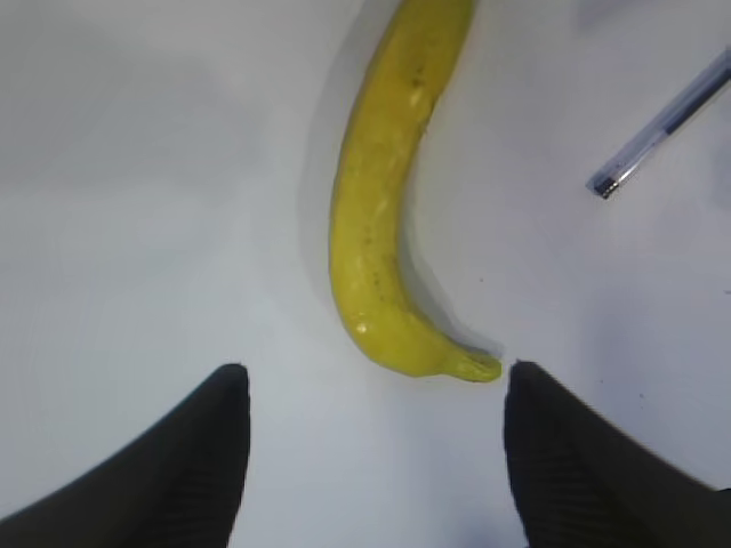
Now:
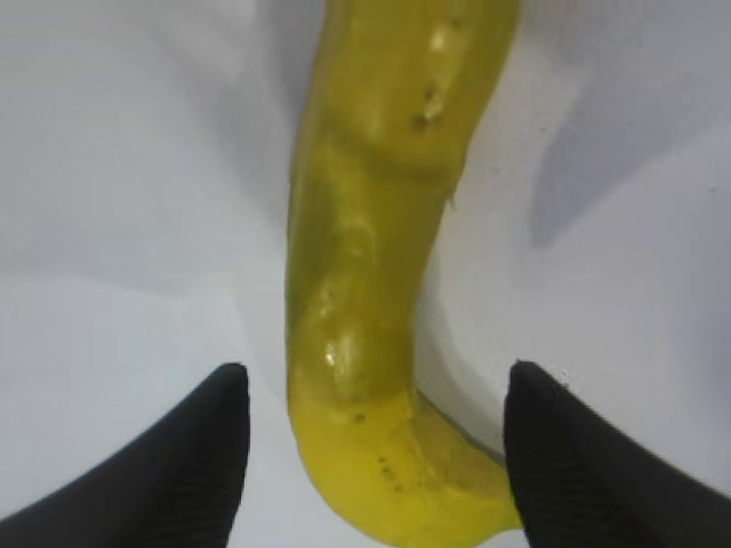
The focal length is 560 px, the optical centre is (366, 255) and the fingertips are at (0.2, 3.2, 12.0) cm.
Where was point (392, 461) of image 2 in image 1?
[380, 277]
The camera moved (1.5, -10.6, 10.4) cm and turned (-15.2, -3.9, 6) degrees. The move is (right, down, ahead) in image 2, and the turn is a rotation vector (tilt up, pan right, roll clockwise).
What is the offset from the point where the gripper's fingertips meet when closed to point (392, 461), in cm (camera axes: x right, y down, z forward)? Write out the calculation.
In image 1: (380, 277)
Lens distortion: small
Without the rotation = (380, 277) rotated by (15.2, 3.9, -6) degrees = (414, 123)
Disparity in y = 123 - 461 = -338 px
Pixels from centre = 123 - 255 = -132 px
Depth = (focal length * move down - pixels from centre * move ahead) / disparity = (560 * (-10.6) - (-132) * 10.4) / (-338) = (-5936 - (-1372.8)) / (-338) = -4563.2 / (-338) = 13.5 cm
Right of the camera = (x - centre x) * depth / focal length = (392 - 366) * 13.5 / 560 = 0.6 cm
Down from the camera = (y - centre y) * depth / focal length = (461 - 255) * 13.5 / 560 = 5.0 cm
From the fingertips = (right, down, depth) - fingertips = (0.6, 5.0, 13.5) - (0.2, 3.2, 12.0) = (0.4, 1.8, 1.5) cm
Is that point where the fingertips would close? no
